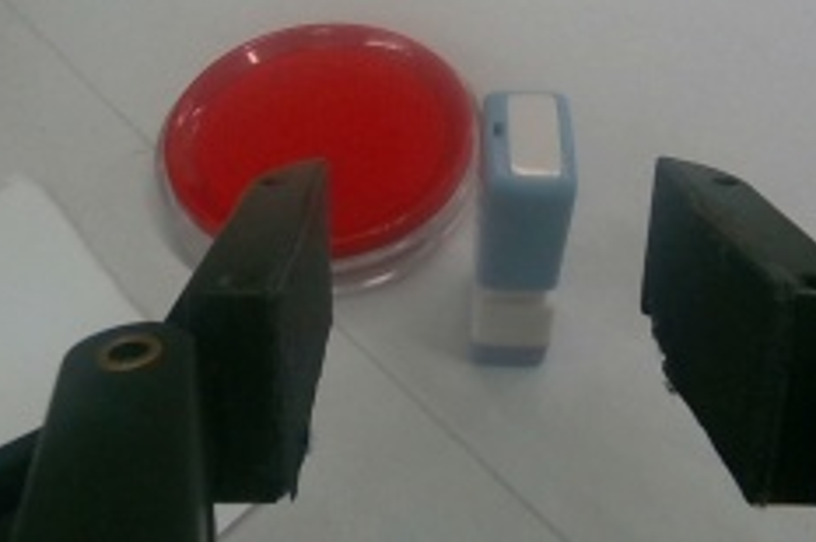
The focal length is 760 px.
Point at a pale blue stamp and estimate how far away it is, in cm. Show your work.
Pixel: (520, 222)
Edges: (483, 226), (570, 230)
Size in the image = sqrt((570 - 483)**2 + (230 - 226)**2) = 87 px
Real size ~ 1.5 cm
Distance = focal length * real size / size in the image = 760 * 1.5 / 87 = 13.1 cm
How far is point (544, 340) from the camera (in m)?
0.16
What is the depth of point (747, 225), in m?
0.08
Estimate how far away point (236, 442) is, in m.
0.07
